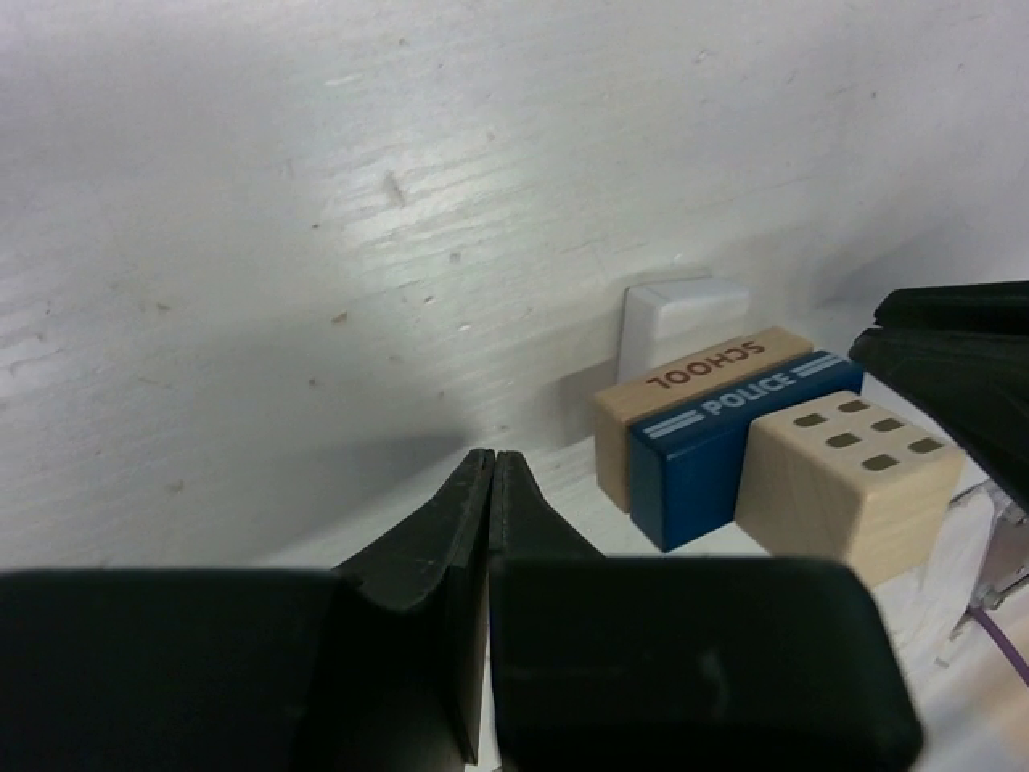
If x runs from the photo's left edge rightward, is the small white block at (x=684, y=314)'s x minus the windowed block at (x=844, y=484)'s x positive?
no
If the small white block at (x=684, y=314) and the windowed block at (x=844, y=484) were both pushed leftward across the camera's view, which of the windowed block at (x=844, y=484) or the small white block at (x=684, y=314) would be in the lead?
the small white block
